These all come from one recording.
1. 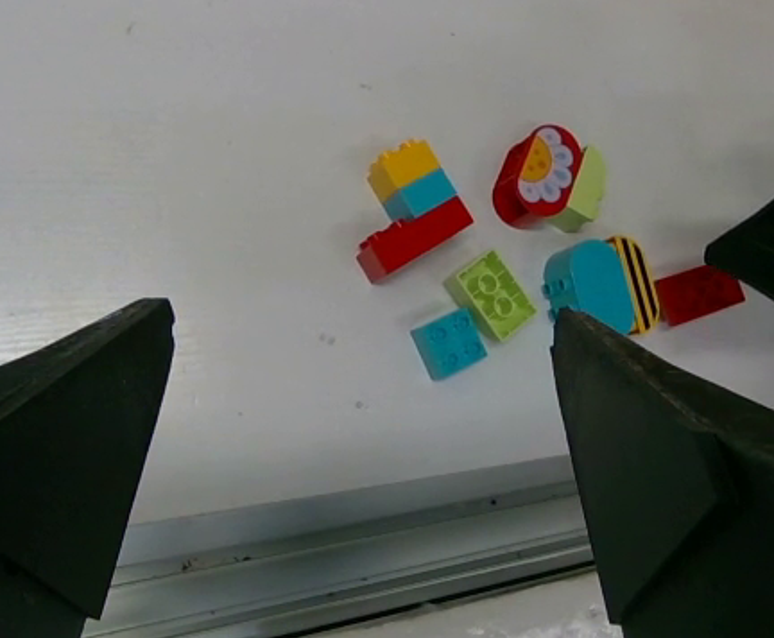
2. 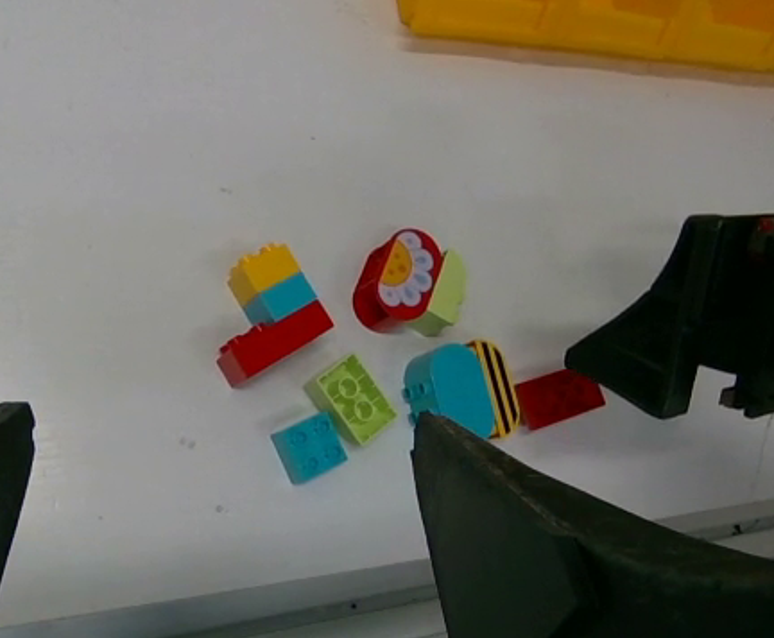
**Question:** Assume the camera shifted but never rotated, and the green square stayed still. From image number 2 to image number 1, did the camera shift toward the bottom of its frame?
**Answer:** yes

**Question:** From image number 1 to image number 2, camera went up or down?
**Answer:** up

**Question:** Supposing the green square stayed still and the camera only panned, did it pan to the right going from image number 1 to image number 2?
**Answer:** yes

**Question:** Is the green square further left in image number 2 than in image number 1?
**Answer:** yes

